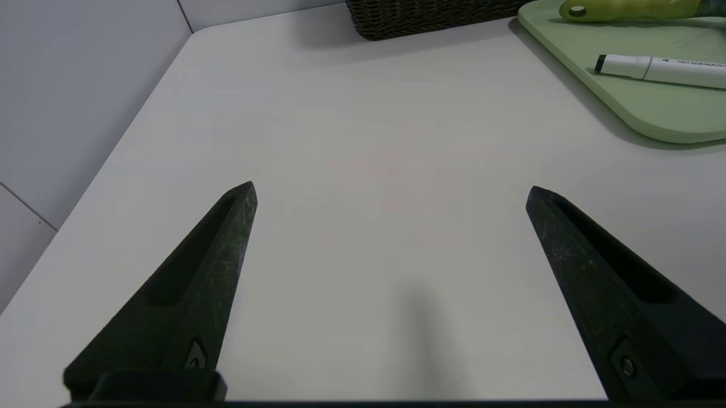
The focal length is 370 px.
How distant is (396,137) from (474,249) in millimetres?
122

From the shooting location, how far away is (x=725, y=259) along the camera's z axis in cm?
18.3

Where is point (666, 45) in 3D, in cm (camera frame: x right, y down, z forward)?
(27.2, -14.5, 32.4)

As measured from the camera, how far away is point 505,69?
1.136ft

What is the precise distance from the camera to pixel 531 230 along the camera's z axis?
0.700 feet

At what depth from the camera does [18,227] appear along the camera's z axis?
26.1cm

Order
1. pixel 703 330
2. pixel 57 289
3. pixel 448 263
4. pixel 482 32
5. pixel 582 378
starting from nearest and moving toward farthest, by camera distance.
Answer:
pixel 703 330 < pixel 582 378 < pixel 448 263 < pixel 57 289 < pixel 482 32

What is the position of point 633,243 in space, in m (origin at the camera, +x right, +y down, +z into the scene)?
(0.148, 0.020, 0.197)

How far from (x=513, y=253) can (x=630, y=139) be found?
0.135 meters

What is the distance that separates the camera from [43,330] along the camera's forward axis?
0.216m

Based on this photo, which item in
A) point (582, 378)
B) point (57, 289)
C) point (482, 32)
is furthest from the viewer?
point (482, 32)

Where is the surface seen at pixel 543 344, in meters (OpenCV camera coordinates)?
(0.084, 0.064, 0.168)

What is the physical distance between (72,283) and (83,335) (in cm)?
4.8

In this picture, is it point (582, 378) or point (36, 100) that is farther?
point (36, 100)

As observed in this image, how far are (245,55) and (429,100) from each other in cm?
26.9

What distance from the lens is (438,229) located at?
224 mm

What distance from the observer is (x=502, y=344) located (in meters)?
0.171

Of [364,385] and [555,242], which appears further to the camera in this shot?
[364,385]

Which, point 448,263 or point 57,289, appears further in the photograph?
point 57,289

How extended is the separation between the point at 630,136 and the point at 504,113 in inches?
3.49

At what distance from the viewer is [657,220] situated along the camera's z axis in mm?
205

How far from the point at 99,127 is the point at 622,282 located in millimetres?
424

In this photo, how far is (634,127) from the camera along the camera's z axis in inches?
10.12
